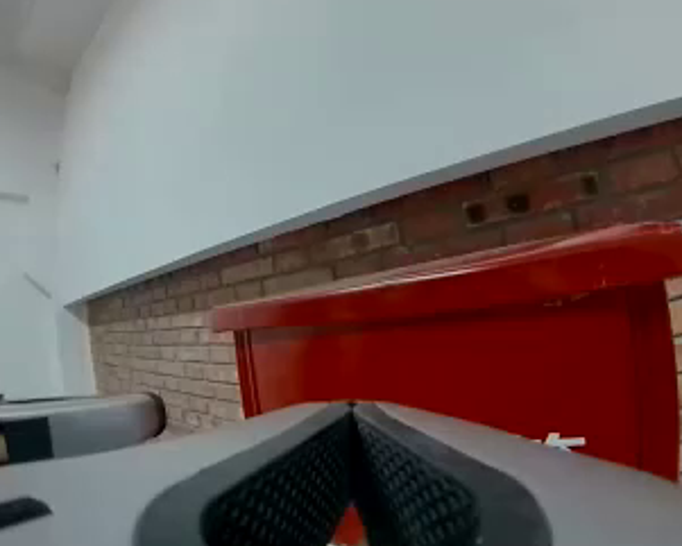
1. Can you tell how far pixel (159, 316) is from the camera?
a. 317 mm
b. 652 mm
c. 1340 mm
c. 1340 mm
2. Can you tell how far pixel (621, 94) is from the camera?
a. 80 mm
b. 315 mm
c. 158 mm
b. 315 mm
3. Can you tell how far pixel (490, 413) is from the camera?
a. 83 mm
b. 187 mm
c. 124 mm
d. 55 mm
b. 187 mm
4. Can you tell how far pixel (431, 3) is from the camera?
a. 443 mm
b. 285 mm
a. 443 mm
